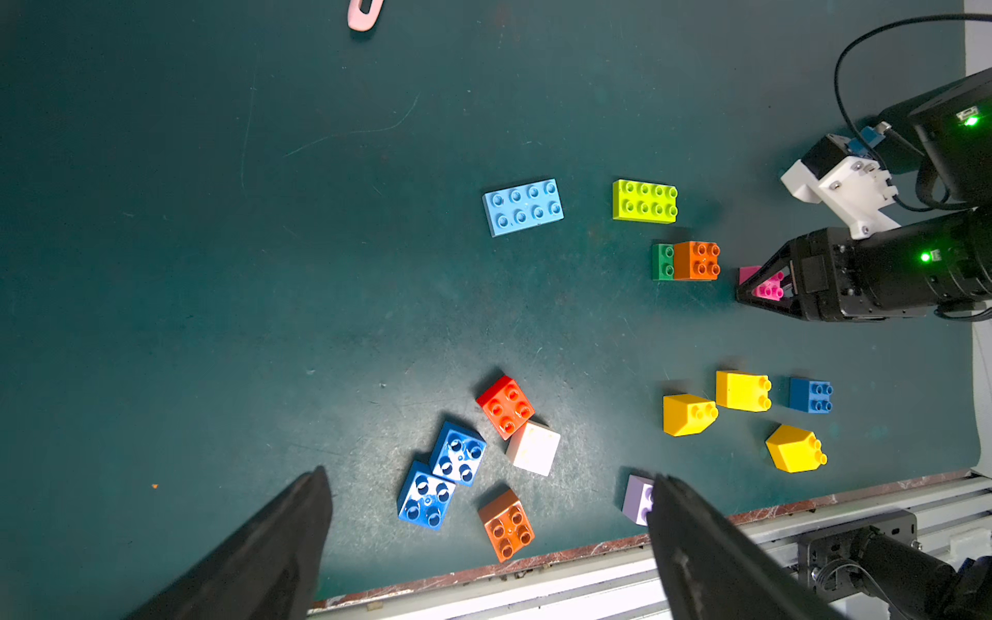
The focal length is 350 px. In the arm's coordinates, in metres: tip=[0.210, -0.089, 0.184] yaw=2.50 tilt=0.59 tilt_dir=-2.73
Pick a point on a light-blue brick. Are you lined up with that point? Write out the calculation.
Light-blue brick: at (521, 207)
Spot straight below the gripper: (419, 382)
Offset right in the picture ≈ 0.078 m
Offset up in the picture ≈ 0.126 m
Picture right, in the arm's axes = (cos(yaw), sin(yaw)) = (cos(2.50), sin(2.50)) = (-0.801, 0.598)
Picture up, in the arm's axes = (-sin(yaw), cos(yaw)) = (-0.598, -0.801)
Move = offset right * picture right + offset up * picture up = 0.078 * (-0.801, 0.598) + 0.126 * (-0.598, -0.801) = (-0.138, -0.054) m
New position = tip + move = (0.210, -0.089) + (-0.138, -0.054) = (0.072, -0.143) m
Distance to move = sqrt((-0.138)^2 + (-0.054)^2) = 0.148 m
Lined up (within 0.02 m)? 0.148 >= 0.02, so no
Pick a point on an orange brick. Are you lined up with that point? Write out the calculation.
Orange brick: at (504, 520)
Spot straight below the gripper: (419, 382)
Offset right in the picture ≈ 0.064 m
Offset up in the picture ≈ -0.101 m
Picture right, in the arm's axes = (cos(yaw), sin(yaw)) = (cos(2.50), sin(2.50)) = (-0.801, 0.598)
Picture up, in the arm's axes = (-sin(yaw), cos(yaw)) = (-0.598, -0.801)
Move = offset right * picture right + offset up * picture up = 0.064 * (-0.801, 0.598) + (-0.101) * (-0.598, -0.801) = (0.009, 0.119) m
New position = tip + move = (0.210, -0.089) + (0.009, 0.119) = (0.219, 0.030) m
Distance to move = sqrt(0.009^2 + 0.119^2) = 0.119 m
Lined up (within 0.02 m)? 0.119 >= 0.02, so no
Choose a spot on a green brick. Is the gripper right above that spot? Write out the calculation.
Green brick: at (663, 252)
Spot straight below the gripper: (419, 382)
Offset right in the picture ≈ 0.216 m
Offset up in the picture ≈ 0.098 m
Picture right, in the arm's axes = (cos(yaw), sin(yaw)) = (cos(2.50), sin(2.50)) = (-0.801, 0.598)
Picture up, in the arm's axes = (-sin(yaw), cos(yaw)) = (-0.598, -0.801)
Move = offset right * picture right + offset up * picture up = 0.216 * (-0.801, 0.598) + 0.098 * (-0.598, -0.801) = (-0.232, 0.051) m
New position = tip + move = (0.210, -0.089) + (-0.232, 0.051) = (-0.022, -0.038) m
Distance to move = sqrt((-0.232)^2 + 0.051^2) = 0.238 m
Lined up (within 0.02 m)? 0.238 >= 0.02, so no
